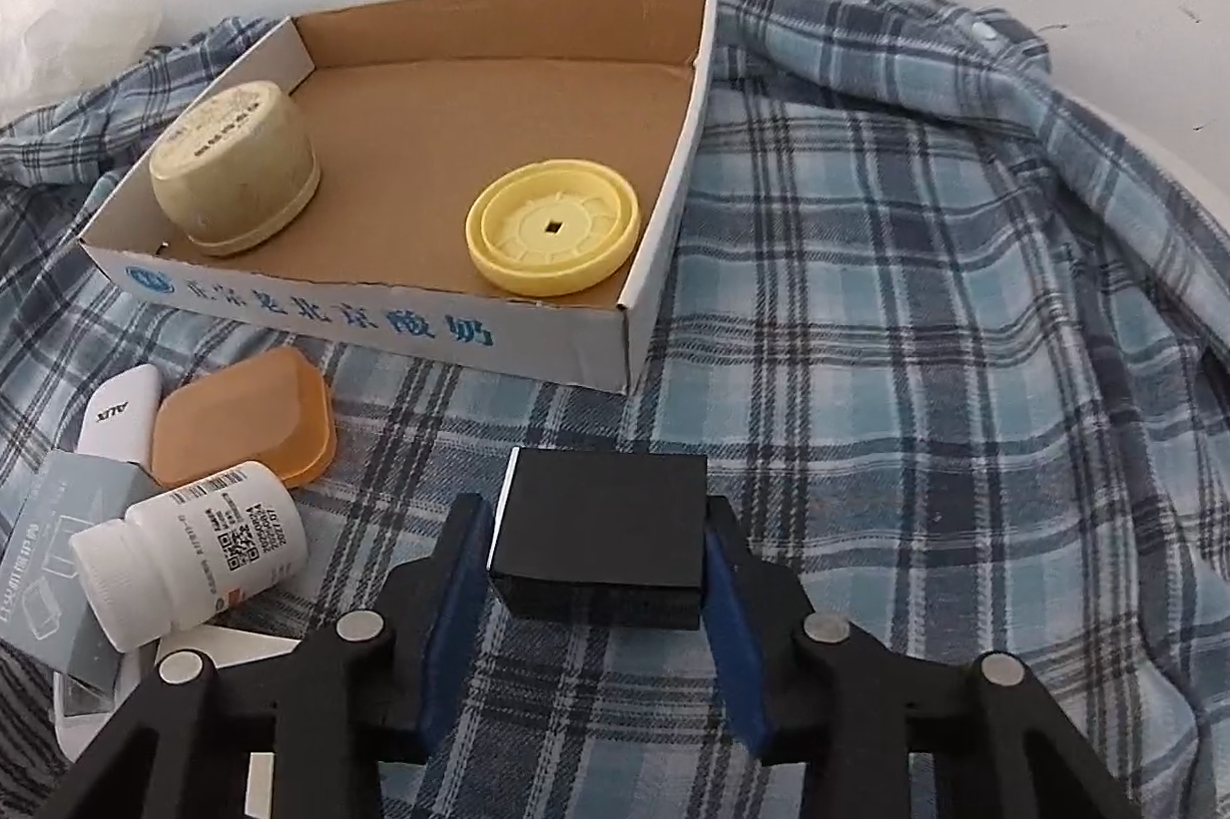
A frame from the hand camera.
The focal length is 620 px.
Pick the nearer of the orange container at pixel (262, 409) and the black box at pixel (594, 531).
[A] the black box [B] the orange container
[A]
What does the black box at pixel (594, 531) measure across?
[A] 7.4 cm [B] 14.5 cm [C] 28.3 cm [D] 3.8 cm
[D]
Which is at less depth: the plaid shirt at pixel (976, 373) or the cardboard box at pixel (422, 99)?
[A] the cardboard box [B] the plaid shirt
[B]
